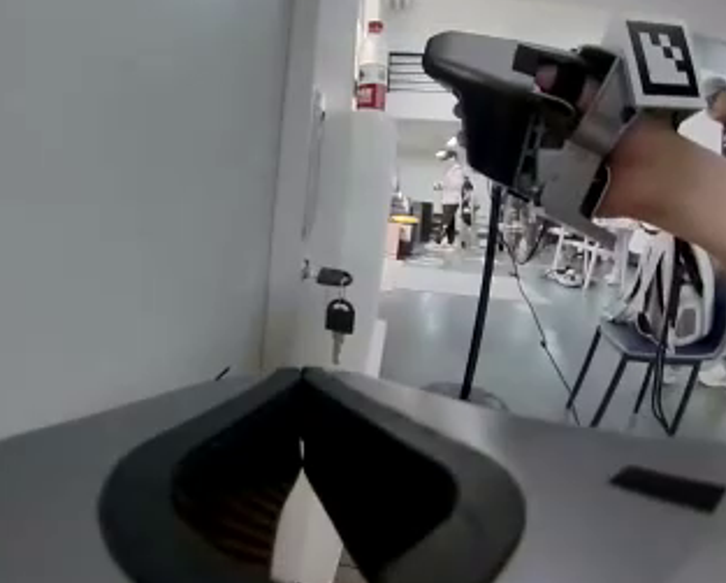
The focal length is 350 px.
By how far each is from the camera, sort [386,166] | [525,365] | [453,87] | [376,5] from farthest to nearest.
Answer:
[376,5], [525,365], [386,166], [453,87]

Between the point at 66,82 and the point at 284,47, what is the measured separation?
167mm

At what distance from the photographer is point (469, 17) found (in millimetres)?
4833

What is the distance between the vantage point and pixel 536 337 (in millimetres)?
2382

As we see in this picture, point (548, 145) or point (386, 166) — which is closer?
point (548, 145)

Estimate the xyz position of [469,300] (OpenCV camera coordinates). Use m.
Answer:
(0.921, 0.096, 3.107)

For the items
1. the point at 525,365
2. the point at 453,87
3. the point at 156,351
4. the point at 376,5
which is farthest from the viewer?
the point at 376,5

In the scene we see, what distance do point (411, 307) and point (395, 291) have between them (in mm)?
424

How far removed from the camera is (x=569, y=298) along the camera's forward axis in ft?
10.743

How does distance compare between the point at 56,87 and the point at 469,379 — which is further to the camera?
the point at 469,379

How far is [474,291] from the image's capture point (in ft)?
11.169

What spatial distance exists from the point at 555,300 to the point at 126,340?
3.618 m

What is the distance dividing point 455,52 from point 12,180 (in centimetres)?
25.8

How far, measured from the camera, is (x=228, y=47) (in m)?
0.120

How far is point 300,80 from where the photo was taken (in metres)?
0.197

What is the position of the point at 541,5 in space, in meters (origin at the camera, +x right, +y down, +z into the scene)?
(3.399, -4.649, 4.634)

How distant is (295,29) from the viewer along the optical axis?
0.186m

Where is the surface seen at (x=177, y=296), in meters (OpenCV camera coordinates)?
(-0.072, 0.004, 0.126)

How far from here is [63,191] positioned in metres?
0.064

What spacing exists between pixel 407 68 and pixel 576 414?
5.885 m

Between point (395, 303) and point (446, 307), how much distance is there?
1.340ft

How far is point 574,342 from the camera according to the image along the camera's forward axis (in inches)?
89.84
